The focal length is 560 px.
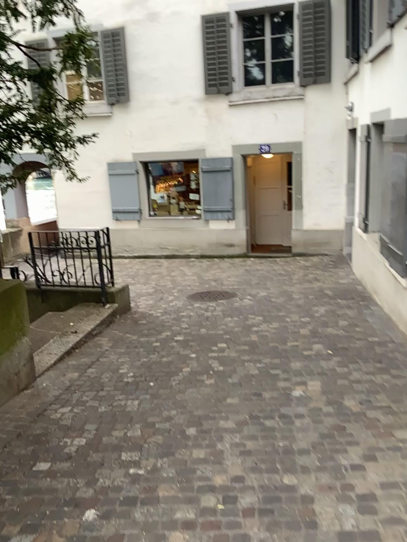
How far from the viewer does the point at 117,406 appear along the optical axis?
4.14 metres

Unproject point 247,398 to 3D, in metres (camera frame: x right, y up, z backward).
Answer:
(0.32, -0.94, -4.12)

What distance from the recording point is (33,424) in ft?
12.7

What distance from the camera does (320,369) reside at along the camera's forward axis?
179 inches

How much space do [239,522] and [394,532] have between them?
685mm

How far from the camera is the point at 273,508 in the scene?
268 centimetres

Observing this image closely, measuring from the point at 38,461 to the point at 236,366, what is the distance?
79.3 inches

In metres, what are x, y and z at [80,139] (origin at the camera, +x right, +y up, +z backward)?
(-0.93, 0.99, -4.24)

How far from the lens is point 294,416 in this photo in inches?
146

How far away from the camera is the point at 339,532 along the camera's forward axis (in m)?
2.46

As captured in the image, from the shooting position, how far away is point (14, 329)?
449 cm

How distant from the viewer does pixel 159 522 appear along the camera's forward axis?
263 cm

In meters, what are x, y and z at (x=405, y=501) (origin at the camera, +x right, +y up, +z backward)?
(0.96, -1.09, -2.66)

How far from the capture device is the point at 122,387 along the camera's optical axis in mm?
4537
